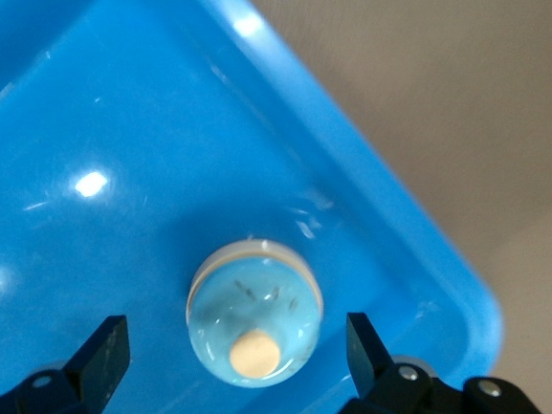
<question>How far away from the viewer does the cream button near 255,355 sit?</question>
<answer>About 15.2 cm from the camera.</answer>
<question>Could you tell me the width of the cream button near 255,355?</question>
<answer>Around 2.0 cm, I'd say.</answer>
